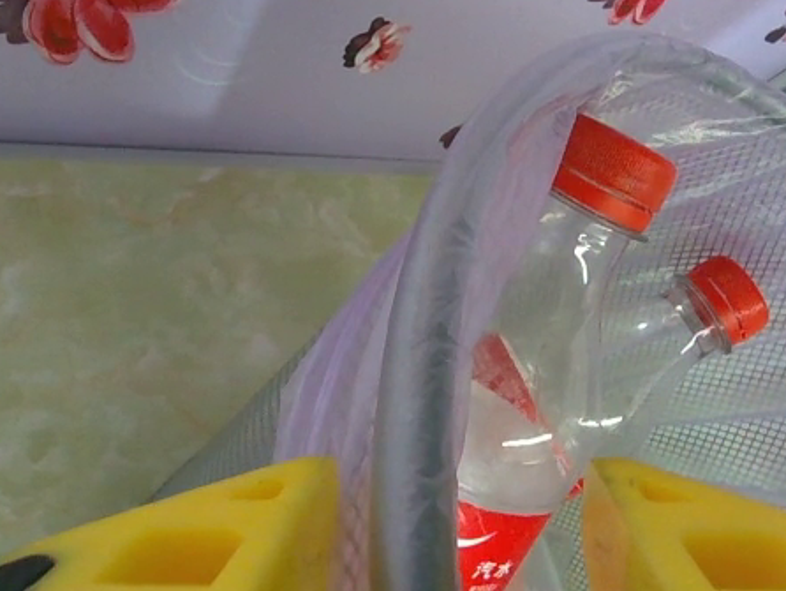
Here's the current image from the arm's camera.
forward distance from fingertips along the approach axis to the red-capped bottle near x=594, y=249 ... 0.066 m
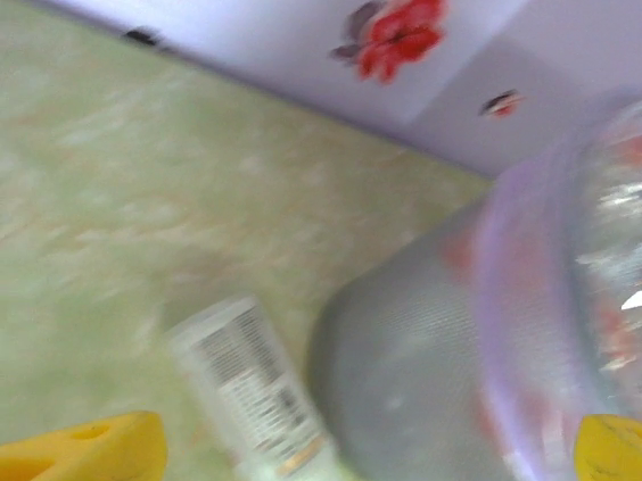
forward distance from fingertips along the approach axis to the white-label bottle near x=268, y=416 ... 0.142 m
